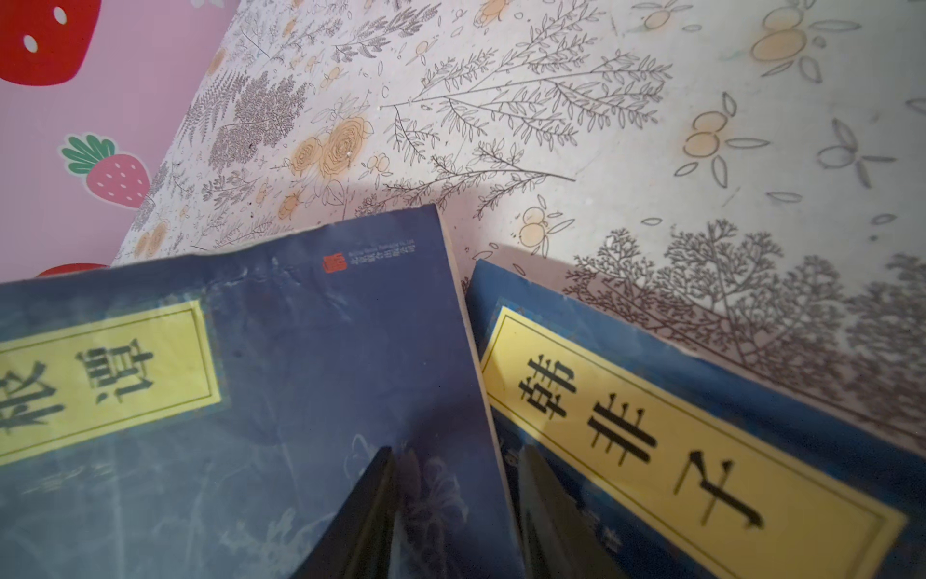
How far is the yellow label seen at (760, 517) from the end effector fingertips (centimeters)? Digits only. 7.0
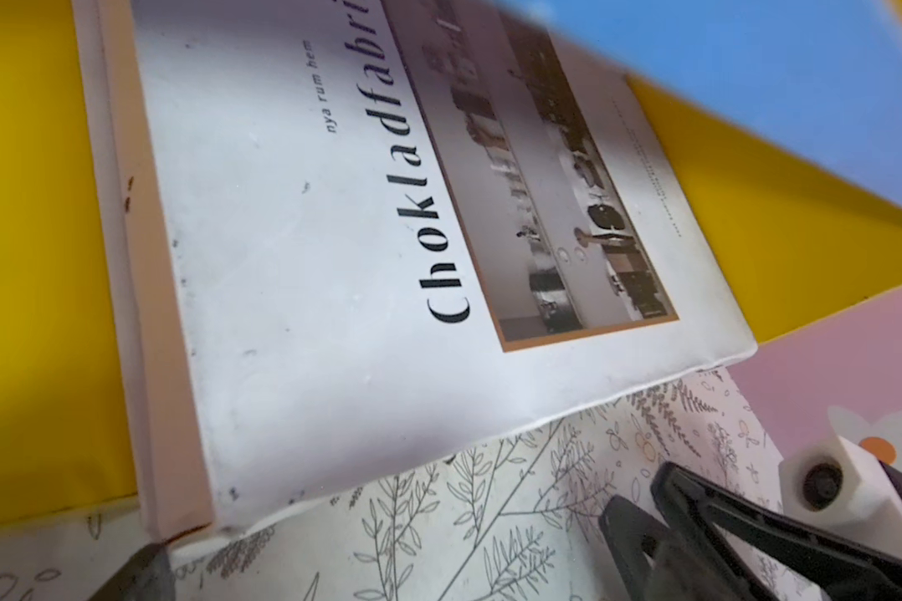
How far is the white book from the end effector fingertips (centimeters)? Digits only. 6.7
